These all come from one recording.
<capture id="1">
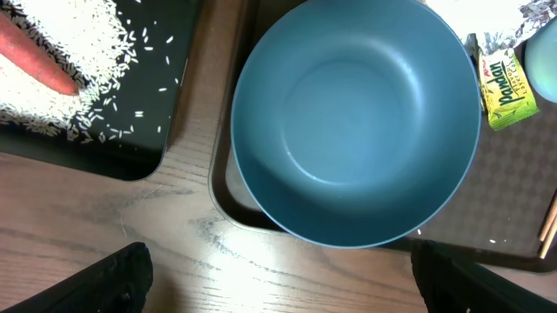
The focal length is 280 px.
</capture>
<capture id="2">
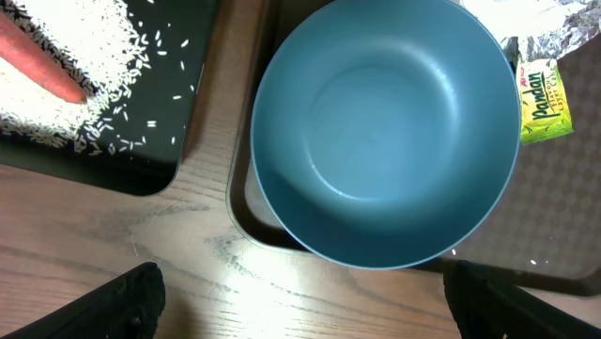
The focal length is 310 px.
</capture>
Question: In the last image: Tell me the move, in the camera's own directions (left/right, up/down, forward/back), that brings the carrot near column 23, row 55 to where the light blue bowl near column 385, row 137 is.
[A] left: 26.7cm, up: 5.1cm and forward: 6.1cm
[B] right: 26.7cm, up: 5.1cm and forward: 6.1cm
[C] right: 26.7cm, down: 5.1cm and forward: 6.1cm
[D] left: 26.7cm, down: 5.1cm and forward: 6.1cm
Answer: C

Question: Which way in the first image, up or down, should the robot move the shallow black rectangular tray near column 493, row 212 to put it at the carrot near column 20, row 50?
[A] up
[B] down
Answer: A

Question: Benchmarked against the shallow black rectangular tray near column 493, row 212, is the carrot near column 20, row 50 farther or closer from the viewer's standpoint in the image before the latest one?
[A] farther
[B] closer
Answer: B

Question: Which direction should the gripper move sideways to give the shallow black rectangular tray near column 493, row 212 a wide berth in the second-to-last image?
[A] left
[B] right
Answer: A

